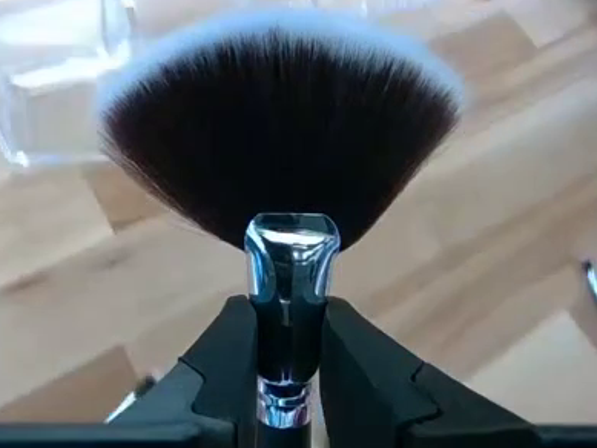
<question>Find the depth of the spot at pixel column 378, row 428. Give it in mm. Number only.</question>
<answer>67</answer>
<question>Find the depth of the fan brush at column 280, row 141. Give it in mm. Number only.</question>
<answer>103</answer>
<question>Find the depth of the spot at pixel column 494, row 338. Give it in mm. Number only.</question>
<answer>242</answer>
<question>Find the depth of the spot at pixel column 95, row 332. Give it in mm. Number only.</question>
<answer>193</answer>
